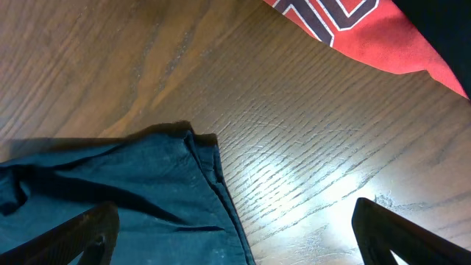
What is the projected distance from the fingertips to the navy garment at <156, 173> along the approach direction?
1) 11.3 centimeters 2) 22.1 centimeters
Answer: 1
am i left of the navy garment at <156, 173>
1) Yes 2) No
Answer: 2
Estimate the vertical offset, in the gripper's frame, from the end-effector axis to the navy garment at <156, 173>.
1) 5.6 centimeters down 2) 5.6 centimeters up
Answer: 1
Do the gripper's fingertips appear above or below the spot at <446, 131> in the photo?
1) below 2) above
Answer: 1
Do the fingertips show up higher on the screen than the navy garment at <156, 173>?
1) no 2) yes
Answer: 1
